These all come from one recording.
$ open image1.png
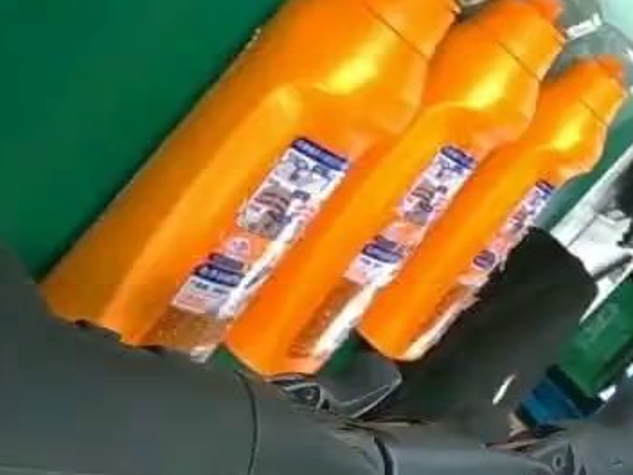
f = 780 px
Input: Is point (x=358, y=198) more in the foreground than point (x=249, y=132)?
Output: no
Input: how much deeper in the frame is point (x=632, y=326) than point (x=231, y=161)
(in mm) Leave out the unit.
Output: 2064
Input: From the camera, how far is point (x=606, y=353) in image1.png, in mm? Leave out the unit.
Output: 2450
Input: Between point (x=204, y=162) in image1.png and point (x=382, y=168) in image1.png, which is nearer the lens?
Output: point (x=204, y=162) in image1.png
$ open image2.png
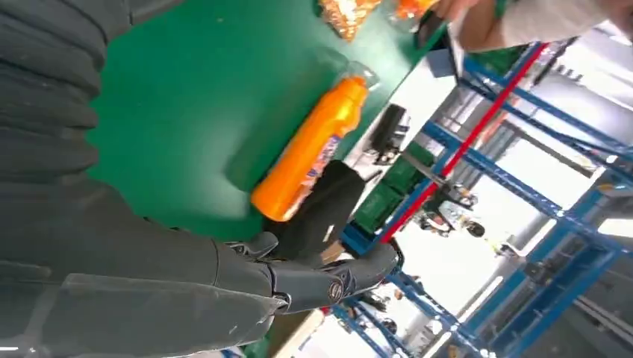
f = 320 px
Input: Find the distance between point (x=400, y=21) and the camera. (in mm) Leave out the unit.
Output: 557
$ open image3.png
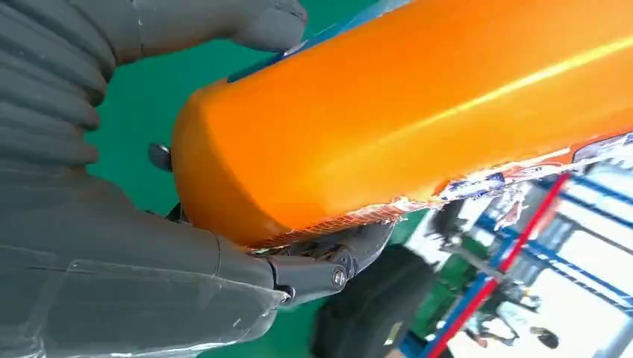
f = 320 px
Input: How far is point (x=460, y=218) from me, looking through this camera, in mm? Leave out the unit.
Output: 764
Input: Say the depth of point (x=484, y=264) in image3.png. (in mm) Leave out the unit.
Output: 2093
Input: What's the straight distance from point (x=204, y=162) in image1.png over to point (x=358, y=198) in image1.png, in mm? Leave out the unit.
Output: 108
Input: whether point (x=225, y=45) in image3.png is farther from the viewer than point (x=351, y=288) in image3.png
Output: no
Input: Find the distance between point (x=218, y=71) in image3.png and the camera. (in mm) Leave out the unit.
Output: 233
